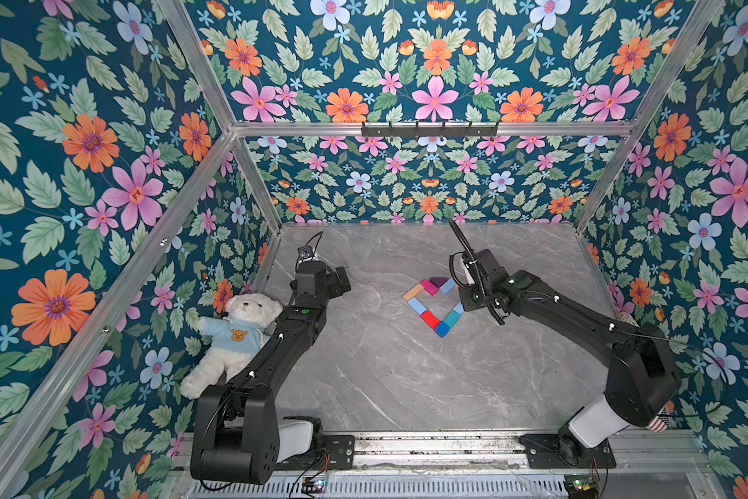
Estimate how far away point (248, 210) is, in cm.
109.9
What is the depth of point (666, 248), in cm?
86.7
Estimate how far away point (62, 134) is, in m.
0.52
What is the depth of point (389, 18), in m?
0.74
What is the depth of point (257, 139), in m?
0.99
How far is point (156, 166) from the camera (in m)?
0.70
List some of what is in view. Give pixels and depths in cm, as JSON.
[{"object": "red rectangular block", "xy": [429, 318], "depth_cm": 98.5}, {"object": "blue square block", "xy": [442, 328], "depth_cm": 94.8}, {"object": "magenta rectangular block", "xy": [428, 286], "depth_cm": 103.8}, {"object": "wooden block", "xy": [418, 288], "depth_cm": 102.9}, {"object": "black hook rail", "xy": [369, 128], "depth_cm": 93.2}, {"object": "white teddy bear blue shirt", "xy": [234, 336], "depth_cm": 84.9}]
